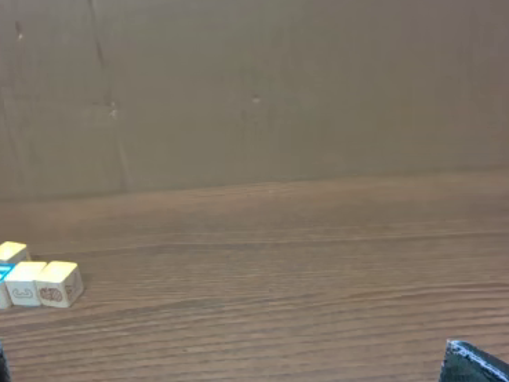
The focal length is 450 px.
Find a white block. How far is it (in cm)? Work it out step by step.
Position in the image: (24, 273)
Edges: (26, 262), (26, 305)
Span in the image = 305 − 262 = 43 px
Real span ≈ 4.0 cm
Distance from the camera = focal length × real span / span in the image = 450 × 4.0 / 43 = 41.9 cm
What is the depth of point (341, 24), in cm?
53.3
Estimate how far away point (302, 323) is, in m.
0.370
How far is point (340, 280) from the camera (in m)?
0.417
